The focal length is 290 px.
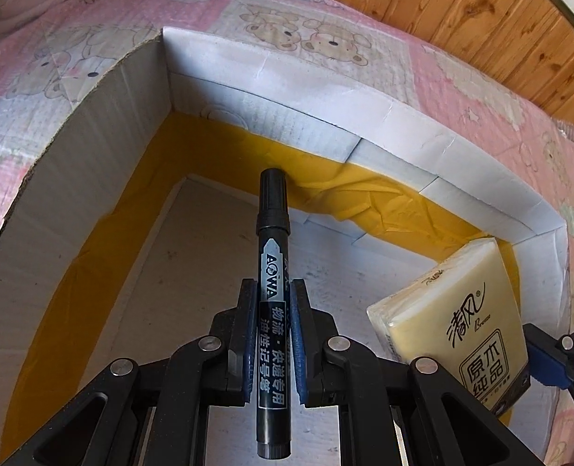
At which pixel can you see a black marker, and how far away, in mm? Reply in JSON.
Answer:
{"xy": [273, 277], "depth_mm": 119}

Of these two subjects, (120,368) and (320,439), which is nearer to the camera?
(120,368)

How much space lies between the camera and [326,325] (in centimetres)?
9.4

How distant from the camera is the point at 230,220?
0.668 feet

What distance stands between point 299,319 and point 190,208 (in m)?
0.136

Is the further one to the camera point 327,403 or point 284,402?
point 284,402

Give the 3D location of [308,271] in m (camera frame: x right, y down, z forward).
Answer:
(0.015, 0.028, 0.206)

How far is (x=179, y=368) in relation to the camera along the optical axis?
0.069 m

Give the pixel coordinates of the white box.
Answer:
[55,203]

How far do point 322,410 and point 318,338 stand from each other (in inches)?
4.55

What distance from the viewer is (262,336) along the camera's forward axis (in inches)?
4.11

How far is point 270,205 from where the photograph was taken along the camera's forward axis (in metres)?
0.142

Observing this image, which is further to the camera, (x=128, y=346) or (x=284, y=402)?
(x=128, y=346)

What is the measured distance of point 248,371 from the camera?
0.075 m

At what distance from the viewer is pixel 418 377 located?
0.066 metres

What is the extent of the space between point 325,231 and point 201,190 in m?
0.100

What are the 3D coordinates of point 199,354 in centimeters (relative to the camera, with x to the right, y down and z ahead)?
(-2.5, 3.5, 7.5)

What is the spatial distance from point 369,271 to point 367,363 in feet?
0.487

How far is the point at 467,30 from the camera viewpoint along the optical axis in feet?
1.040
